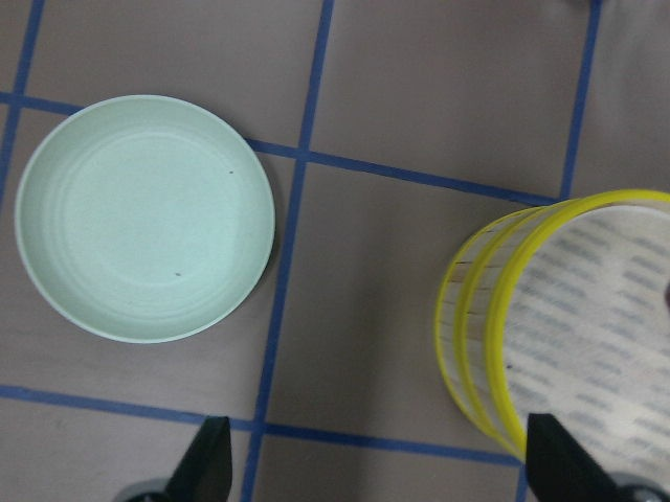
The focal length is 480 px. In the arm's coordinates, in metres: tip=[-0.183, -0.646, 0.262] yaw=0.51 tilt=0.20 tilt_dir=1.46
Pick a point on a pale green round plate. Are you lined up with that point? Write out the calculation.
Pale green round plate: at (144, 209)
Spot straight below the gripper: (317, 334)
Error right in the picture ≈ -0.146 m
Error up in the picture ≈ 0.108 m
Picture right, in the arm's axes = (cos(yaw), sin(yaw)) = (cos(0.51), sin(0.51)) = (0.873, 0.488)
Picture up, in the arm's axes = (-sin(yaw), cos(yaw)) = (-0.488, 0.873)
Move = error right × picture right + error up × picture up = -0.146 × (0.873, 0.488) + 0.108 × (-0.488, 0.873) = (-0.180, 0.023) m
New position = tip + move = (-0.183, -0.646) + (-0.180, 0.023) = (-0.363, -0.623) m
Distance to move = √((-0.180)² + 0.023²) = 0.181 m
Lined up (within 0.02 m)? 0.181 ≥ 0.02, so no
